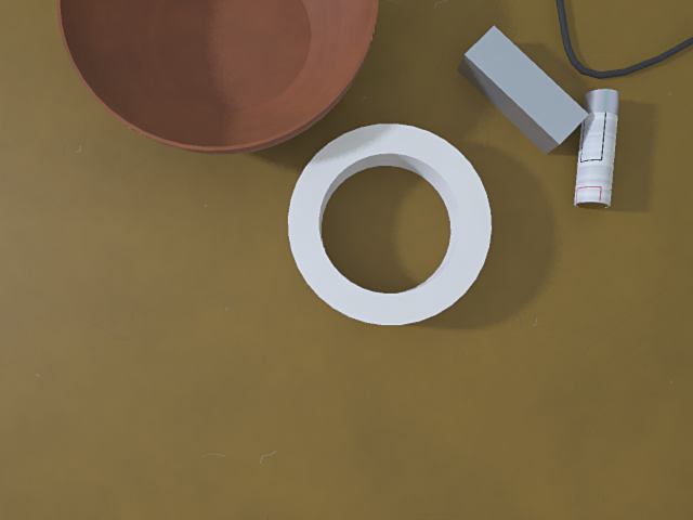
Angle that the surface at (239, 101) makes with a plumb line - 90°
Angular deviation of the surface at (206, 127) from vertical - 58°
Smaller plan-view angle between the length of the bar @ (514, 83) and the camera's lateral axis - 45°
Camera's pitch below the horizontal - 85°
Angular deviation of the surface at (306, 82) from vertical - 64°
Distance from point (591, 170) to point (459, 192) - 7.7 centimeters
